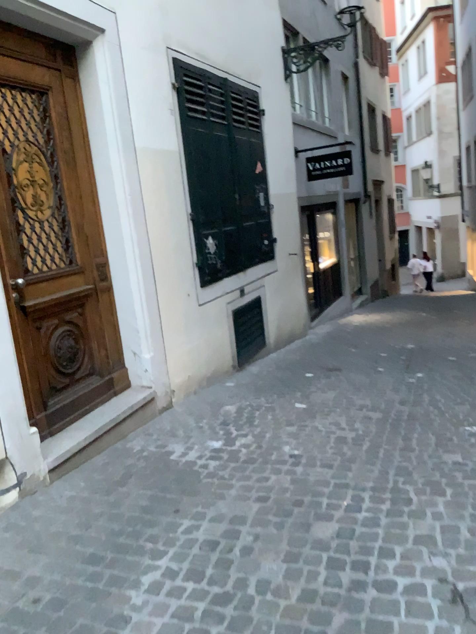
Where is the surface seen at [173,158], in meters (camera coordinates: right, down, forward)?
(-0.55, -1.31, 4.59)

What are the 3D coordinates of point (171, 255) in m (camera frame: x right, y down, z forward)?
(-0.56, -0.47, 4.50)

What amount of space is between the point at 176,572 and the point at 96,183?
2.79 meters

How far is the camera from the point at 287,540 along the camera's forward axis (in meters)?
2.34

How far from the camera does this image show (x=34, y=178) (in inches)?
132

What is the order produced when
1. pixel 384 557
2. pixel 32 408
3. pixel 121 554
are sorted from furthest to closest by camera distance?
1. pixel 32 408
2. pixel 121 554
3. pixel 384 557

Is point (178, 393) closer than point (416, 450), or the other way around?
point (416, 450)

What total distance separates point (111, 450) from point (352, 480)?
63.1 inches

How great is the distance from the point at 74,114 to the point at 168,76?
1.11 m

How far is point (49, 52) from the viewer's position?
11.5ft

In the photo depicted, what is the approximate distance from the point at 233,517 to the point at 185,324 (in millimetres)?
2296

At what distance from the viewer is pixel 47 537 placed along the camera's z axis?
250cm

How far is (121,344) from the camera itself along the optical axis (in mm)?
4105

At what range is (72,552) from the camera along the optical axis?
2.37m

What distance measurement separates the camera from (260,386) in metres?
4.92

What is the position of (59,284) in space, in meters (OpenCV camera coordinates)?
(-1.19, -0.17, 3.56)

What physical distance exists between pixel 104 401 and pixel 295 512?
74.3 inches

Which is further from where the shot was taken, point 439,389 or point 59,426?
point 439,389

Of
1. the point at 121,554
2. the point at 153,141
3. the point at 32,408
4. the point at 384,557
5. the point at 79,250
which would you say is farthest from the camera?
the point at 153,141

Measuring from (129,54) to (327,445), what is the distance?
3.17 metres

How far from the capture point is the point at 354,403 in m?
4.25

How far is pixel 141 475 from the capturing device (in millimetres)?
3131
